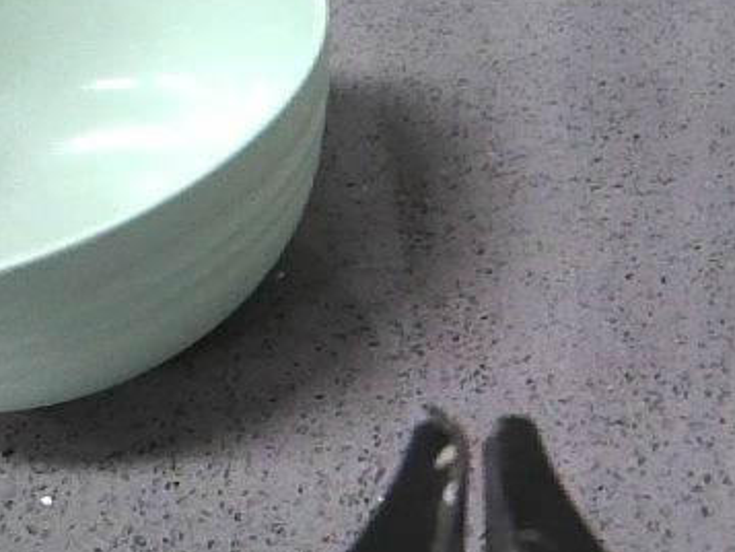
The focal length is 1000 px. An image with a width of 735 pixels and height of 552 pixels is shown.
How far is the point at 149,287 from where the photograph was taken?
257 mm

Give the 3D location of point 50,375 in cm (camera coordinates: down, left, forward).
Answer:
(2.5, 8.0, 26.9)

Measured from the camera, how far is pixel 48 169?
392mm

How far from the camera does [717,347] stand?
0.302 meters

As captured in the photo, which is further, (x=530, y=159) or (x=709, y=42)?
(x=709, y=42)

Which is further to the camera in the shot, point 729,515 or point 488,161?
point 488,161

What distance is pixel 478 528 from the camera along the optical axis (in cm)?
9.9

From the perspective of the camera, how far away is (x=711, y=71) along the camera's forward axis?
40.4cm

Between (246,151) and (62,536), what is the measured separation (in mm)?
121

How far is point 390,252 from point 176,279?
11.0cm

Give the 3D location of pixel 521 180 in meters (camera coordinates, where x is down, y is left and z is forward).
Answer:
(-0.036, -0.058, 0.372)

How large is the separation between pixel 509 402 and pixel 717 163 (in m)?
0.133

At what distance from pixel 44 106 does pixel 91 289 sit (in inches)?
6.84

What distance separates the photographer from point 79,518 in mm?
296

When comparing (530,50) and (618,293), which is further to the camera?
(530,50)

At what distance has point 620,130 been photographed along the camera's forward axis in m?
0.384

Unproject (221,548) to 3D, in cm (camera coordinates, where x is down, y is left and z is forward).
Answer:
(7.3, 3.8, 28.1)

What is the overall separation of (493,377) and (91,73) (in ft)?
0.655

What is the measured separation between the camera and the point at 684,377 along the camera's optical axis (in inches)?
11.65

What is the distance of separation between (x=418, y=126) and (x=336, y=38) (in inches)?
3.35

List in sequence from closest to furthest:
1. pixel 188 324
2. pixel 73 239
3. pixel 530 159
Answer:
pixel 73 239, pixel 188 324, pixel 530 159

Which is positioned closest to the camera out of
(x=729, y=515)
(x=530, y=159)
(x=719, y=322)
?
(x=729, y=515)

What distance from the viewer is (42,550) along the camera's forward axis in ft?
0.951
